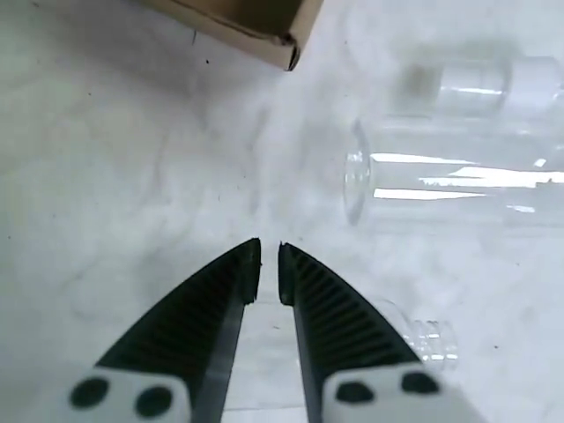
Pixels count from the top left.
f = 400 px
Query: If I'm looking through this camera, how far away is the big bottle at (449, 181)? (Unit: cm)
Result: about 16.8 cm
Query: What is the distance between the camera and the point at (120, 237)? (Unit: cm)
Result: about 16.9 cm
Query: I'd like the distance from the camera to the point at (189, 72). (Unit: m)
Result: about 0.161 m
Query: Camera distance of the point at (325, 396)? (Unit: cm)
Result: about 7.7 cm
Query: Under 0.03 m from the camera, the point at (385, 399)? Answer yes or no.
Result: no
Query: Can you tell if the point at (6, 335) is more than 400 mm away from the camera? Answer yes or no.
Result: no
